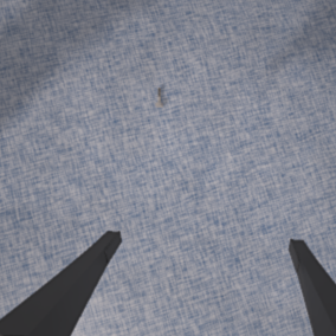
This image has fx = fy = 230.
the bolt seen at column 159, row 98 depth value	12.0 in
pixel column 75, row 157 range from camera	12.6 in
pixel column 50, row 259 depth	12.2 in
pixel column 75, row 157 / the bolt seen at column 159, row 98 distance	5.1 in
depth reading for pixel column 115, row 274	11.7 in
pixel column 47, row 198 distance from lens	12.6 in
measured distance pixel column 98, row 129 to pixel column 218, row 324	11.3 in
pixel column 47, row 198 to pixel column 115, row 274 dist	4.9 in
